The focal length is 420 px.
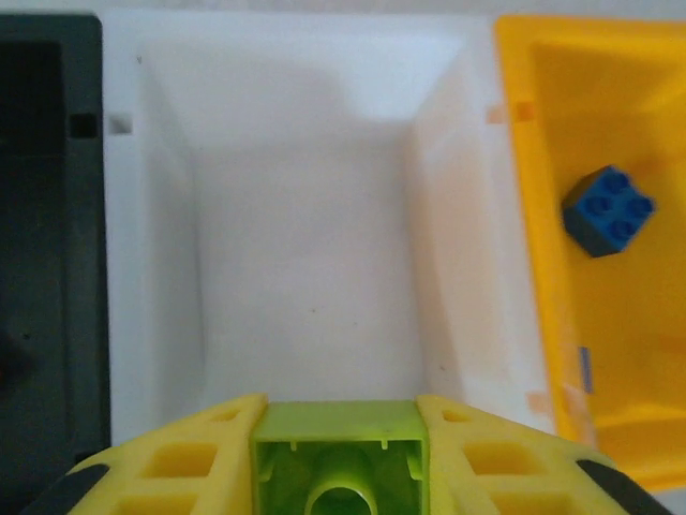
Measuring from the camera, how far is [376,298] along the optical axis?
0.195m

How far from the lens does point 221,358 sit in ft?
0.593

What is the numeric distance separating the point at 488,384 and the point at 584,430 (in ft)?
0.098

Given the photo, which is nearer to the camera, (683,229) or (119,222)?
(119,222)

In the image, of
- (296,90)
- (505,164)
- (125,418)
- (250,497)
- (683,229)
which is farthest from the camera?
(683,229)

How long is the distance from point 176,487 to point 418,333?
151 millimetres

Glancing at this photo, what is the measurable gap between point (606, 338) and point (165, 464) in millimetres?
213

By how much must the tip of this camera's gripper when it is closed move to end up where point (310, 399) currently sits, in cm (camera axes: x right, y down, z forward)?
(-1.2, 2.7, 9.2)

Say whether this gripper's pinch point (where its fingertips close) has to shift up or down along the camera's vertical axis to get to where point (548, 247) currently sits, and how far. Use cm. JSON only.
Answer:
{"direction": "up", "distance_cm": 3.9}

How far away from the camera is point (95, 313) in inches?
4.25

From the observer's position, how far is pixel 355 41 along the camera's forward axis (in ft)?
0.433

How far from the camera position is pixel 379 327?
7.62 inches

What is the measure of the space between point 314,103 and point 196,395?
0.395 ft

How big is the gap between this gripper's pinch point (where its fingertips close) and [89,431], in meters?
0.064

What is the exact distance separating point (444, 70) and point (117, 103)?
0.108 meters

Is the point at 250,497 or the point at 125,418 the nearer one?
the point at 250,497

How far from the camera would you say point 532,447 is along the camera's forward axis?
0.067m

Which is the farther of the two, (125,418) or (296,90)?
(296,90)

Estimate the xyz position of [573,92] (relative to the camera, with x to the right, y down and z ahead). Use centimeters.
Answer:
(9.7, -6.8, 17.0)

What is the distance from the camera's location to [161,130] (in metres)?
0.132

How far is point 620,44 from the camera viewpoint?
144 mm

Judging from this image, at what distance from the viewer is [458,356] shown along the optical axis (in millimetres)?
160

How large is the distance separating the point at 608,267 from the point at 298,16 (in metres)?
0.189

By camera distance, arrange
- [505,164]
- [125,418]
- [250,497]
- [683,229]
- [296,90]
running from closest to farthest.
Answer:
1. [250,497]
2. [125,418]
3. [505,164]
4. [296,90]
5. [683,229]

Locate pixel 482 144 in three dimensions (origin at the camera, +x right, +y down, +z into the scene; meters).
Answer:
(0.046, -0.036, 0.132)

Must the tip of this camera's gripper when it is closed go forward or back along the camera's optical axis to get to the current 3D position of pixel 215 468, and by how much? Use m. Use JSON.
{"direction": "back", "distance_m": 0.031}

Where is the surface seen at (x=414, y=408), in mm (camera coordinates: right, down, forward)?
(15, 30, 83)
